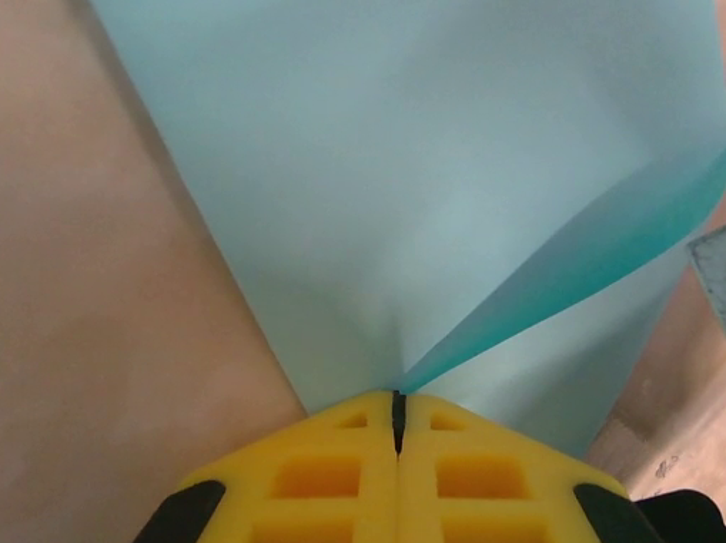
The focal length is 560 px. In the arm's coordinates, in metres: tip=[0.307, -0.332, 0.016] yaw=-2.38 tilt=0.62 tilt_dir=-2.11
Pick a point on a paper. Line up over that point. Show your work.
Paper: at (434, 93)
Where the gripper would land: (392, 417)
Offset right in the image ~ 0.006 m
Offset up in the image ~ 0.054 m
Image right, in the arm's axes = (cos(yaw), sin(yaw)) = (cos(-2.38), sin(-2.38)) = (-0.724, -0.690)
Image up, in the arm's axes = (-sin(yaw), cos(yaw)) = (0.690, -0.724)
Move = offset right * image right + offset up * image up = 0.006 * (-0.724, -0.690) + 0.054 * (0.690, -0.724) = (0.033, -0.043) m
New position = tip + move = (0.307, -0.332) + (0.033, -0.043) = (0.340, -0.375) m
Distance to move = sqrt(0.033**2 + (-0.043)**2) = 0.054 m
Lined up before moving (within 0.02 m)? 0.054 >= 0.02, so no
